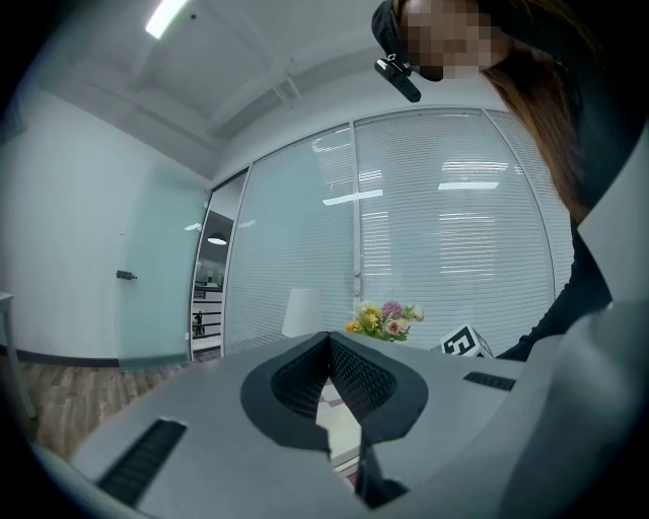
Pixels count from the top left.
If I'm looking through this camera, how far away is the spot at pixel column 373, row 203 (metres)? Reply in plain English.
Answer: From the lens, the spot at pixel column 373, row 203 is about 0.804 m away.
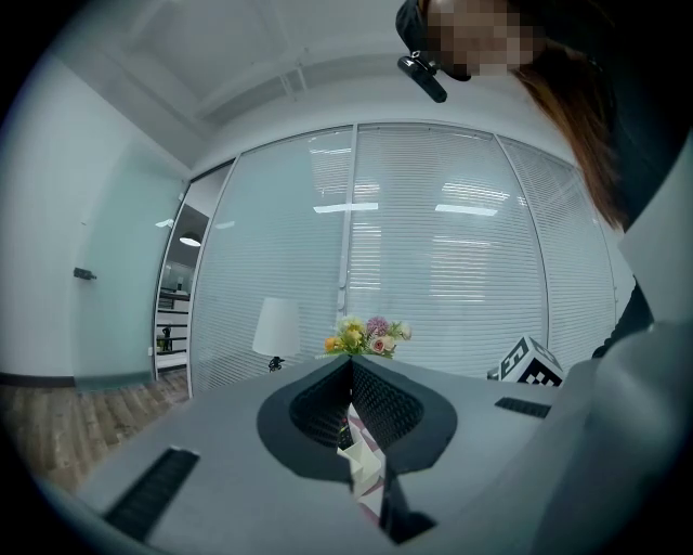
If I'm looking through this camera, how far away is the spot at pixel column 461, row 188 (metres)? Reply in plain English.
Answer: From the lens, the spot at pixel column 461, row 188 is about 0.742 m away.
